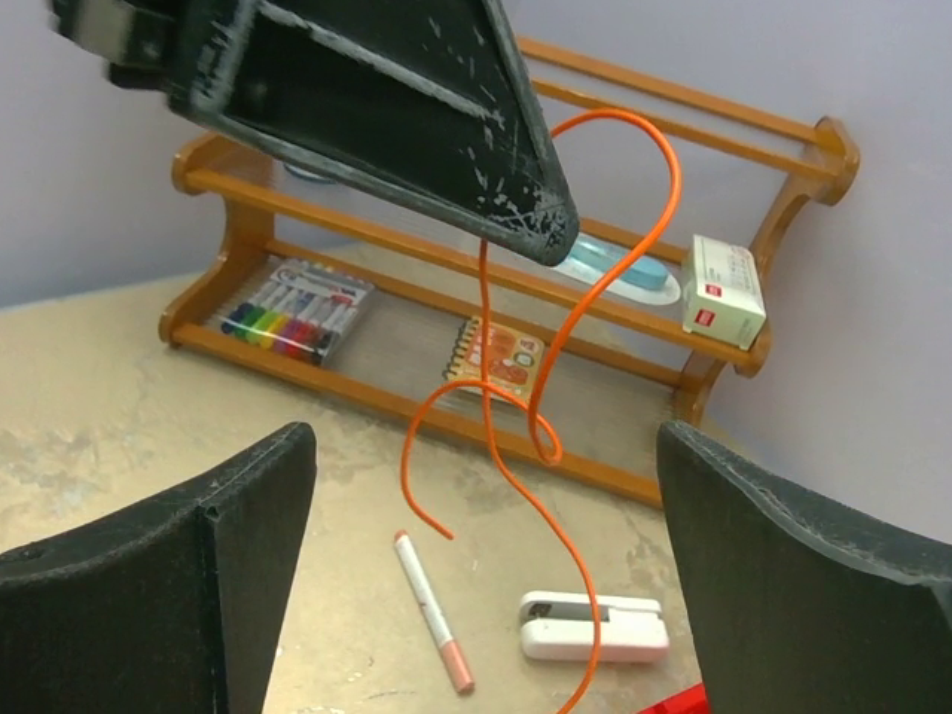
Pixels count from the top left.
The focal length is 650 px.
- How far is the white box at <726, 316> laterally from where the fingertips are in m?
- 0.180m to the right
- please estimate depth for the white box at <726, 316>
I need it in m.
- 0.488m
